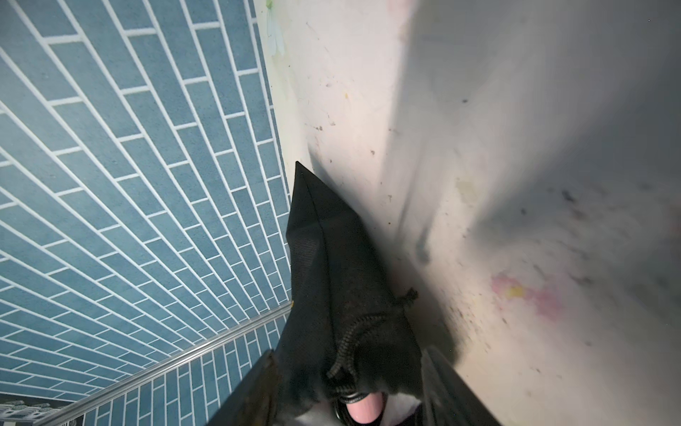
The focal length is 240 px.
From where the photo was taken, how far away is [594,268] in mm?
72

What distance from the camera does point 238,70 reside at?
0.40 meters

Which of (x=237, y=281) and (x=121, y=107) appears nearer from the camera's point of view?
(x=121, y=107)

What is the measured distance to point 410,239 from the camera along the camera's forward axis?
0.16 meters

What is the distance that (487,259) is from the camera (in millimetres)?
108

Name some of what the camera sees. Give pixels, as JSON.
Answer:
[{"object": "pale pink hair dryer", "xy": [365, 409]}]

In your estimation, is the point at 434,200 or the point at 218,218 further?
the point at 218,218

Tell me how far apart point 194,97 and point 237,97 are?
6.7 cm

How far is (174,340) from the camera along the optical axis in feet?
2.67

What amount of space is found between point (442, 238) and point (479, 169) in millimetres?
44

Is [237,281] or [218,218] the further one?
[237,281]

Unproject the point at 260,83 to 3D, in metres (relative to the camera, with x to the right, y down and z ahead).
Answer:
(-0.147, -0.228, 0.427)

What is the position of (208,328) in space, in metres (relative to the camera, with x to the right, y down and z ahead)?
(-0.487, 0.363, 0.863)

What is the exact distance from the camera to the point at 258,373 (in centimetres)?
7.9

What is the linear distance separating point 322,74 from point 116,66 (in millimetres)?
332

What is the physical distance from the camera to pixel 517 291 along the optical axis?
99 millimetres

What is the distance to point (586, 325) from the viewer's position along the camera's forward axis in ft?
0.26

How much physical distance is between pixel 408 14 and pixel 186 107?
0.42 meters
